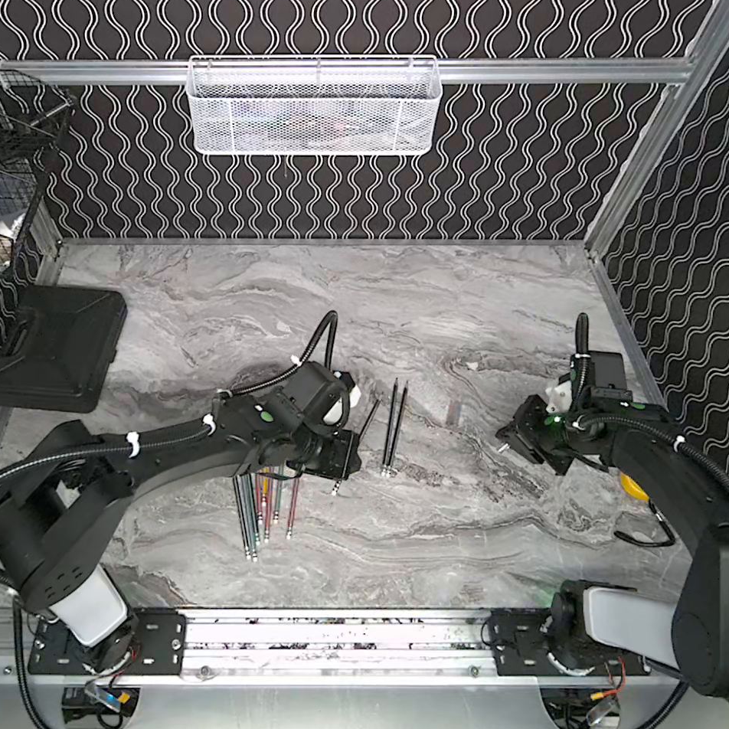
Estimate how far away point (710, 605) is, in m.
0.434
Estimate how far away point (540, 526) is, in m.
0.861
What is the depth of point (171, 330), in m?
1.091
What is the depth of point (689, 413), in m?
0.979
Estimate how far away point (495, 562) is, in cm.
82.9
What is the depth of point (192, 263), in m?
1.204
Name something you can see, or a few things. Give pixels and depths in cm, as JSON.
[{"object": "black plastic case", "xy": [65, 338], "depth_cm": 100.5}]
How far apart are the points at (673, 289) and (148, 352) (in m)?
0.955
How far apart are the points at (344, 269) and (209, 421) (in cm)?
67.2
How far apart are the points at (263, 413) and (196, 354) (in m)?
0.432
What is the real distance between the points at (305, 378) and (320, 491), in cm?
28.7
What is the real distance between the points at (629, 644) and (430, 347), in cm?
56.1
